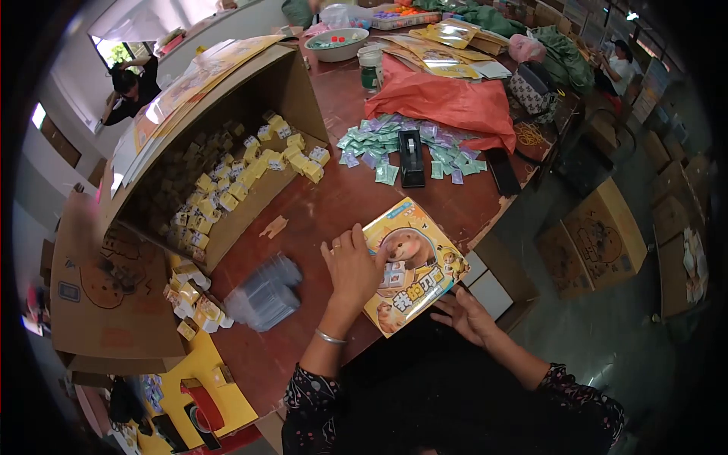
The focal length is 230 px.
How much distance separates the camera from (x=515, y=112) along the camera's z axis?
65.9 cm

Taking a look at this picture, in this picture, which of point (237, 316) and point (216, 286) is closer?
point (237, 316)

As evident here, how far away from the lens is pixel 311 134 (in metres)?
0.645

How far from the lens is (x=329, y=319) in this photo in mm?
357

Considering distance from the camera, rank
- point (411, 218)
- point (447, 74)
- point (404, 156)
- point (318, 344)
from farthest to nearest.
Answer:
1. point (447, 74)
2. point (404, 156)
3. point (411, 218)
4. point (318, 344)

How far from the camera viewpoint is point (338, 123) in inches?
27.74

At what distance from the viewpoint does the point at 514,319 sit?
0.660 m

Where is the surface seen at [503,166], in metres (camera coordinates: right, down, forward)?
(0.390, -0.186, 0.574)

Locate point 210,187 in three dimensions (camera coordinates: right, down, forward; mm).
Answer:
(-492, -135, 592)

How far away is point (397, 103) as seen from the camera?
2.066 feet

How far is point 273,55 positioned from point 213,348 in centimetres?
71.6

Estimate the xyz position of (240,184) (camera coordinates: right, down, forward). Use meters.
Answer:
(-0.367, -0.132, 0.582)

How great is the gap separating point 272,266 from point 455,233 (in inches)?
16.84

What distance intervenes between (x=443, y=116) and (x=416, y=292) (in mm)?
468

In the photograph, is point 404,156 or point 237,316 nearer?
point 237,316

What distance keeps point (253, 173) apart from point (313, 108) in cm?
25.6

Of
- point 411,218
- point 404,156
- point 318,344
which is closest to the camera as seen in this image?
point 318,344

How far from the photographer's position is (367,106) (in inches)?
25.44

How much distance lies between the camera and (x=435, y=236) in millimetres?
427

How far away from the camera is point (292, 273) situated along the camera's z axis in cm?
48.6

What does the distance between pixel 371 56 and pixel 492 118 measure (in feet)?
1.274

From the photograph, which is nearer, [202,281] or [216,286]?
[202,281]

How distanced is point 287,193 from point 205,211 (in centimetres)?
25.4
